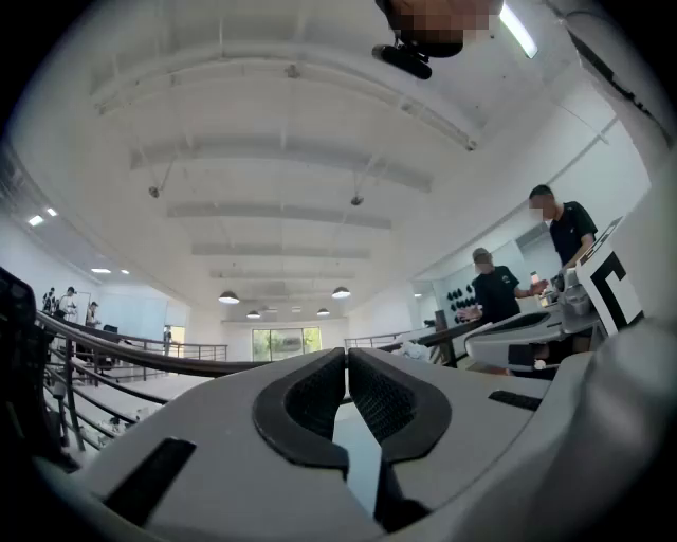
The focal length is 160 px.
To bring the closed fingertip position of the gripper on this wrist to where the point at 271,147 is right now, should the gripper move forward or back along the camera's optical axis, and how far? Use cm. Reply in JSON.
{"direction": "forward", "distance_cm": 180.9}

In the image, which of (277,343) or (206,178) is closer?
(206,178)

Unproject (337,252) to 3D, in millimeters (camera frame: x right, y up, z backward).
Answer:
(-220, 461, -4669)

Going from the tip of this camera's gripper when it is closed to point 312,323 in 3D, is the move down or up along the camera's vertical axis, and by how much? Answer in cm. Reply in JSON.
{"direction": "down", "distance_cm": 208.7}

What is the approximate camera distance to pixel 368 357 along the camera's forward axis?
90 millimetres

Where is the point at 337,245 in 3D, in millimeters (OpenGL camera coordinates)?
(-206, 636, -4363)

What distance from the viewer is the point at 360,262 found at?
200.53 inches

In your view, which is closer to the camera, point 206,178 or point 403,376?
point 403,376

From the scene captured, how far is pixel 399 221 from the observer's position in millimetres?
3930

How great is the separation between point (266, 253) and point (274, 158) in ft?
8.423

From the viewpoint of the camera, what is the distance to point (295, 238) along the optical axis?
3.860 meters

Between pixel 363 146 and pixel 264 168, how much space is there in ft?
5.269

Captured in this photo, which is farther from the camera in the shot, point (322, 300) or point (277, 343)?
point (322, 300)

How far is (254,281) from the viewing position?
15.415 feet

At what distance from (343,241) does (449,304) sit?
3714 millimetres

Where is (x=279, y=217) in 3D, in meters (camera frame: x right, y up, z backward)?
(-1.374, 1.060, -3.122)

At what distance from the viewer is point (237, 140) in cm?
165.4

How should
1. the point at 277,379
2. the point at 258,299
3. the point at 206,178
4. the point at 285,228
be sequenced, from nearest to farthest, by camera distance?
the point at 277,379 < the point at 206,178 < the point at 285,228 < the point at 258,299

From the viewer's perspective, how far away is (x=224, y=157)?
1.680m

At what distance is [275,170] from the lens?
2.273 m

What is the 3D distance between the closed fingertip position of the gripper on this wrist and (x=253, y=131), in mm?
2769

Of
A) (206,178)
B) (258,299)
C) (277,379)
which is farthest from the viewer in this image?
(258,299)

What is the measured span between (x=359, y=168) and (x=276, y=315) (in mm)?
5448

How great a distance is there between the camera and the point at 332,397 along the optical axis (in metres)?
0.085

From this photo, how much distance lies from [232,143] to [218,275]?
154.28 inches

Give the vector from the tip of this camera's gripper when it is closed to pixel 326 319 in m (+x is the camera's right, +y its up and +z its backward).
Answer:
(-0.769, -1.985, -6.053)

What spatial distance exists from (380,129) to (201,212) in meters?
3.558
